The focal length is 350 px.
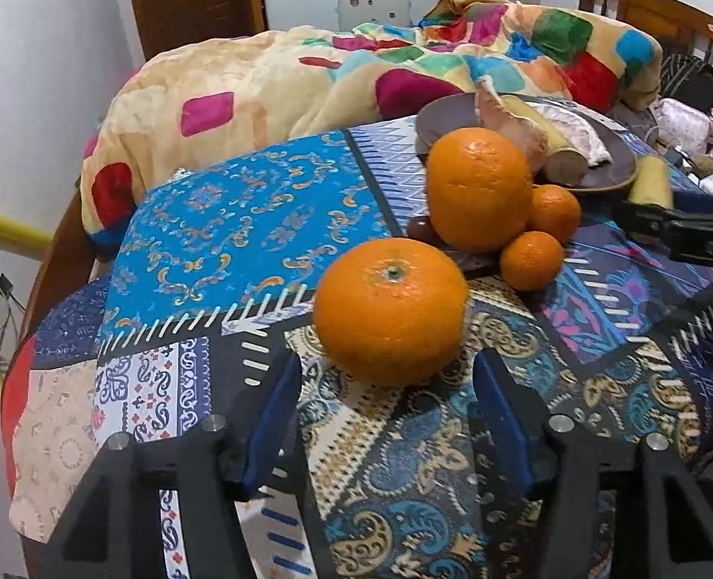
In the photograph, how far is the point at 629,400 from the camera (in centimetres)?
11.3

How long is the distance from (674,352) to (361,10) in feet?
5.867

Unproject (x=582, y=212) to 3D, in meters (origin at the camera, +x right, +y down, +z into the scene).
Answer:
(0.153, -0.051, 0.197)

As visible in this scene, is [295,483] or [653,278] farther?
[653,278]

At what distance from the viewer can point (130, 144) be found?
46.8 centimetres

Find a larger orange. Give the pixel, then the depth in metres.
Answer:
(477,188), 0.144 metres

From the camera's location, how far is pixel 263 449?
0.078 meters

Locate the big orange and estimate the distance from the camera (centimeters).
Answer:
[391, 309], 11.6 centimeters

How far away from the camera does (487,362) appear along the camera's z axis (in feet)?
0.338

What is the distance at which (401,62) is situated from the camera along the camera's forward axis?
55.6 centimetres

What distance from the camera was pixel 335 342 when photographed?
12.4 centimetres

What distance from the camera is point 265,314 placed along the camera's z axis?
0.575 ft

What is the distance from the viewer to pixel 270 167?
0.267 m

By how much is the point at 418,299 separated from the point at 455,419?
53 mm

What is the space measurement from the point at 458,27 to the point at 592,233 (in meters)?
1.009

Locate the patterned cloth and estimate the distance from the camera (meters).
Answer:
[241,219], 0.232 meters

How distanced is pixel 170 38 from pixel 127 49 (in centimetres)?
34.6

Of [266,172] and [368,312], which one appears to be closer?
[368,312]

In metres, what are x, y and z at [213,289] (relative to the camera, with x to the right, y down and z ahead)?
(-0.084, 0.001, 0.191)

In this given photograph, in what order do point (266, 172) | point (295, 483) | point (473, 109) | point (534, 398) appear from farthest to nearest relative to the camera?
point (473, 109) → point (266, 172) → point (295, 483) → point (534, 398)
